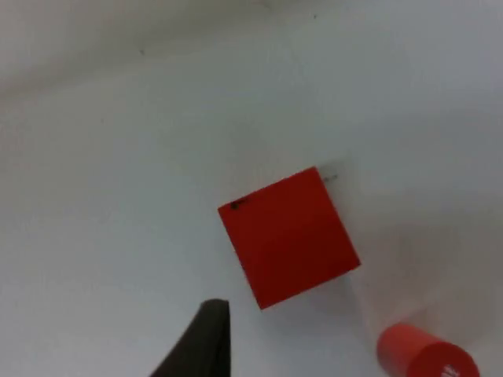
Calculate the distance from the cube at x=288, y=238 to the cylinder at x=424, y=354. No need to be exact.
My estimate is 7 cm.
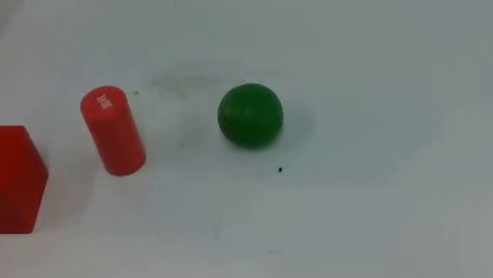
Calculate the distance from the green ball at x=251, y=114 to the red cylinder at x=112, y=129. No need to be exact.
My estimate is 9 cm.
